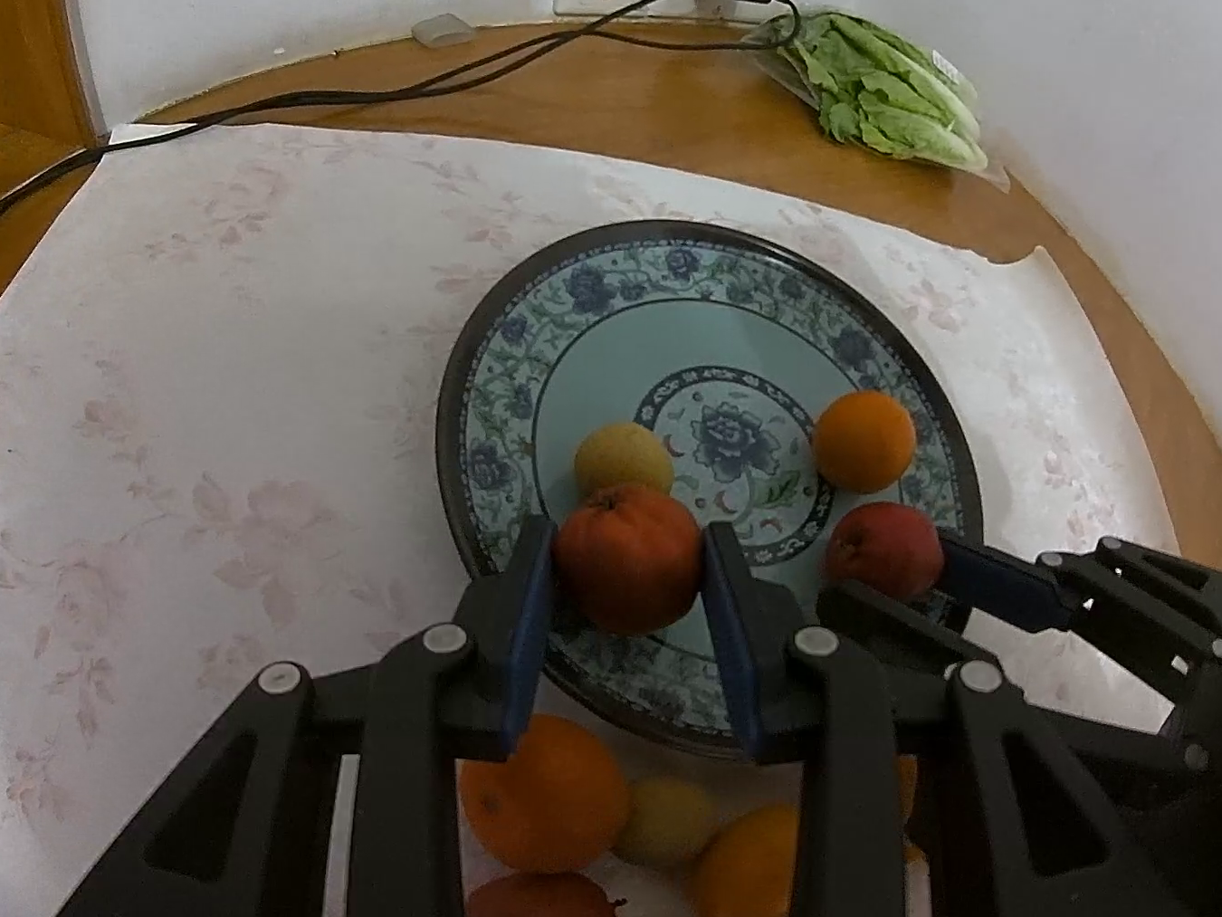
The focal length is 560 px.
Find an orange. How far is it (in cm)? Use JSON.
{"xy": [864, 440], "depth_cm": 15.0}
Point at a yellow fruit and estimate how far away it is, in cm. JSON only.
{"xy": [622, 458], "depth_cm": 13.2}
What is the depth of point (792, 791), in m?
0.11
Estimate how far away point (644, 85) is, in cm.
31.6
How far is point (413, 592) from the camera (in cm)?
12.3
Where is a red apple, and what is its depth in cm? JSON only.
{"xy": [883, 549], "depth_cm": 12.7}
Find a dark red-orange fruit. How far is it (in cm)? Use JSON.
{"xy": [629, 558], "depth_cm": 10.4}
